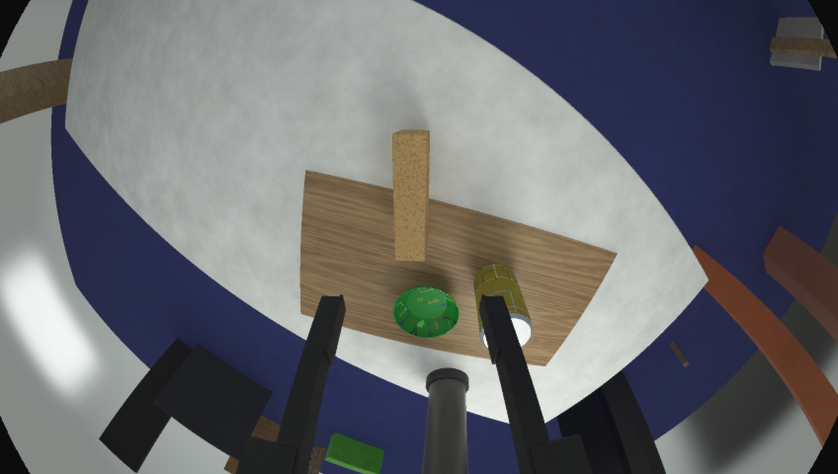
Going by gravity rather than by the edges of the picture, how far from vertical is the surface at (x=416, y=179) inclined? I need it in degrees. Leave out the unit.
90
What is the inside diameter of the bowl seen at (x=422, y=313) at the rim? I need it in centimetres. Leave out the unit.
10.0
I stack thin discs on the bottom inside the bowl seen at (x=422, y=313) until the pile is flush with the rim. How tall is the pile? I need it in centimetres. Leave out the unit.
2.6
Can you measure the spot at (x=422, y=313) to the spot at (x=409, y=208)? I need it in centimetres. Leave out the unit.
21.2
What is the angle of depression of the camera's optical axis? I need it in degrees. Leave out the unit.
64
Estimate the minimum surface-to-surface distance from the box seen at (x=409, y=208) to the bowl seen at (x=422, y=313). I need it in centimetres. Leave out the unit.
6.3
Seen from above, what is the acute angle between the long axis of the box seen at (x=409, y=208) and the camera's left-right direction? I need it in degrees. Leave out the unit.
90
